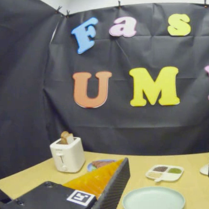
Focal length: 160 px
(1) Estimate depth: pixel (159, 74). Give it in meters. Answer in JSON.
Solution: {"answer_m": 1.035}
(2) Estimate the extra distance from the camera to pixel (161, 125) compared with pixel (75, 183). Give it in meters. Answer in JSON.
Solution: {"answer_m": 0.929}
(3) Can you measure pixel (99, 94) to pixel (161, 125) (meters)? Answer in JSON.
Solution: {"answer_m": 0.517}
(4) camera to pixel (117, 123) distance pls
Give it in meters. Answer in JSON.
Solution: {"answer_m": 1.117}
